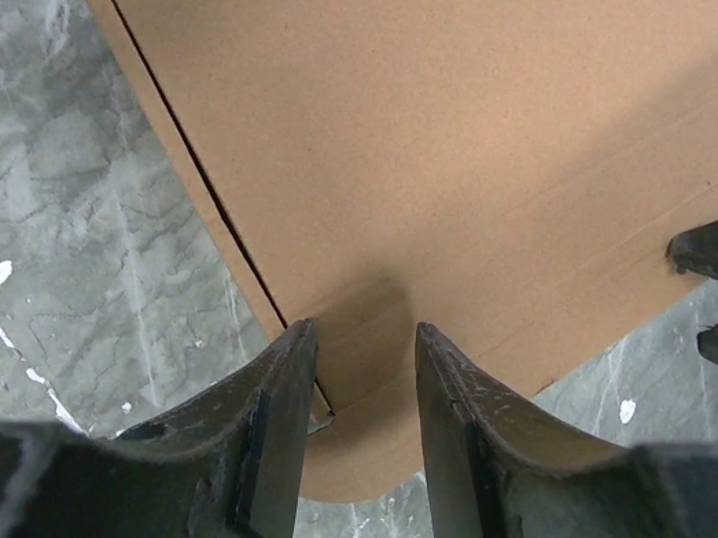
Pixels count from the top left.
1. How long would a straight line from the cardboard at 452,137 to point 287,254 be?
approx. 6.2 cm
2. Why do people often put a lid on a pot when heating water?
The lid keeps heat in, so the water boils faster.
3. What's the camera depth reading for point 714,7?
approx. 19.3 cm
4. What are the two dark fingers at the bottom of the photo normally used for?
They are normally used to grip and hold objects.
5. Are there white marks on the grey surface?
Yes, a few.
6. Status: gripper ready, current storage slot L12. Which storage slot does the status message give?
L12
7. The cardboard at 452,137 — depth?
approx. 16.4 cm
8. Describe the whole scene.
A flat brown piece that looks like cardboard lies on a grey, mottled surface, with a narrow dark gap running along its left side. Two black gripper fingers reach in from the bottom, and more dark parts show at the right edge.
